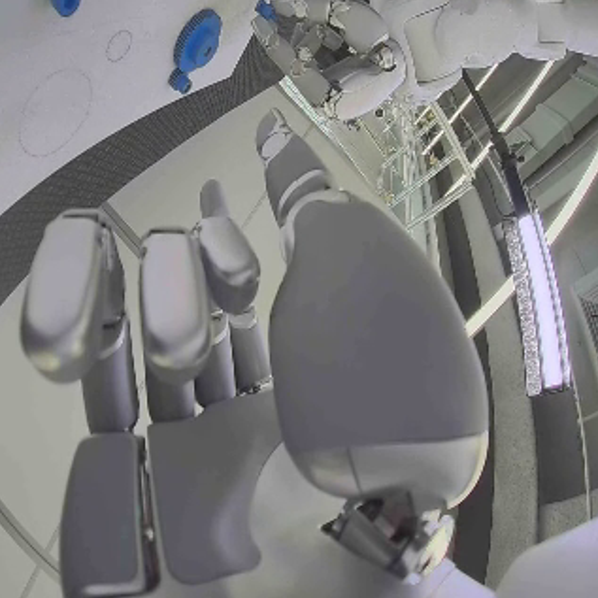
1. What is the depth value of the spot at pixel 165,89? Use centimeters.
21.9
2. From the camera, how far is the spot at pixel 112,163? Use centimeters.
23.0
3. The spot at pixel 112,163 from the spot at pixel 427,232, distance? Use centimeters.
296.4
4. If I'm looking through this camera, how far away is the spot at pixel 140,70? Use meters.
0.162
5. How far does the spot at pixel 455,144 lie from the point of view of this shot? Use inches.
47.6
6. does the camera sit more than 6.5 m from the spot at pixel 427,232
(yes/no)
No.
